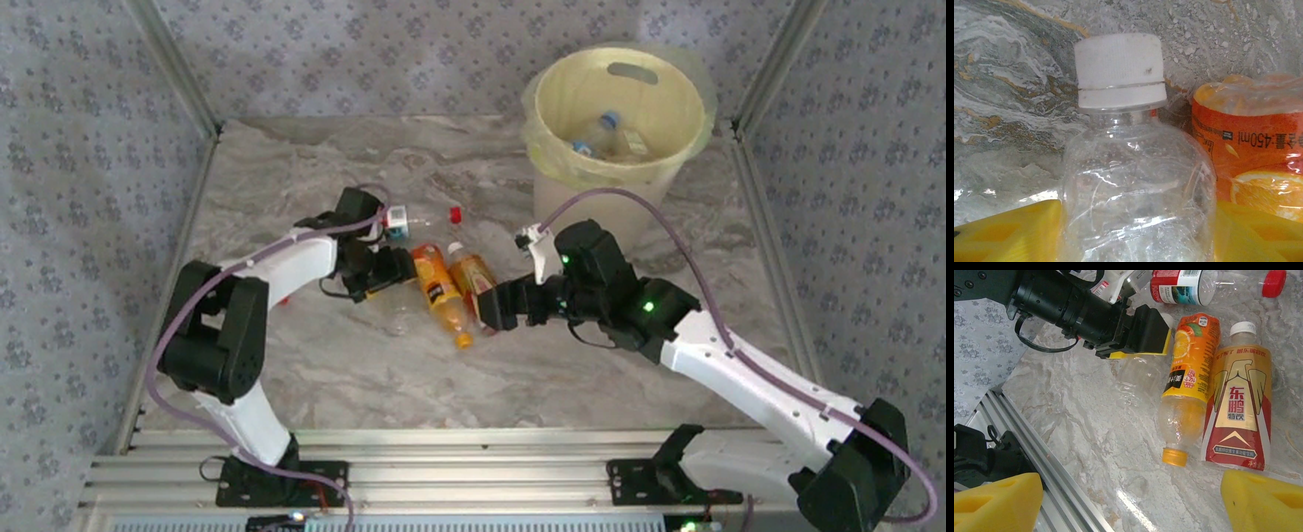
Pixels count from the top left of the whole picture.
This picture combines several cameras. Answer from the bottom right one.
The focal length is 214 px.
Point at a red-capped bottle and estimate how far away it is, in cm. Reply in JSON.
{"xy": [1194, 283], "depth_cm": 31.4}
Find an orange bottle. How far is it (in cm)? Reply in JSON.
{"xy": [1191, 374], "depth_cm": 26.4}
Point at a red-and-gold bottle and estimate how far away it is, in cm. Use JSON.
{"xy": [1237, 412], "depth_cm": 21.6}
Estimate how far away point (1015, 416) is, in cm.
52.3
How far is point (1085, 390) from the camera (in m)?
0.430
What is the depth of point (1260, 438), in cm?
20.1
